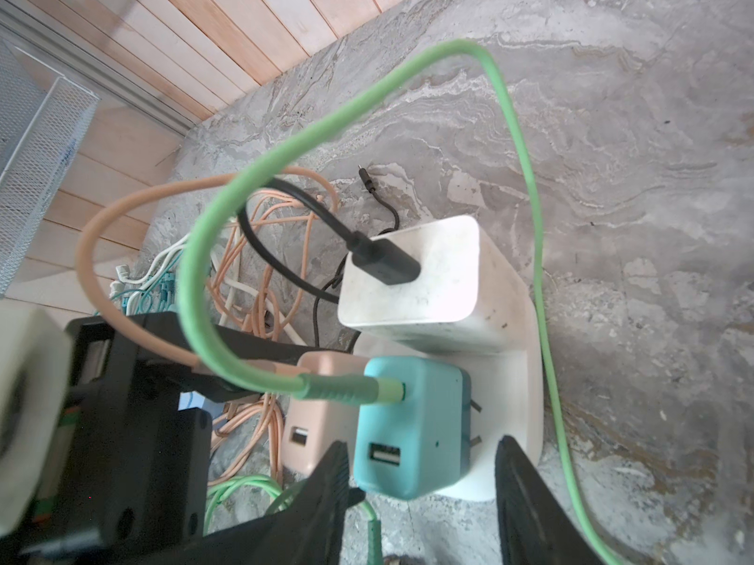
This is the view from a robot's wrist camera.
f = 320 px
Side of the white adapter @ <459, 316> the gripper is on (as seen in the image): left
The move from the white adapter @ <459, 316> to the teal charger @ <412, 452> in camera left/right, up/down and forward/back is 1.3 cm left, 4.0 cm down and 0.9 cm forward.
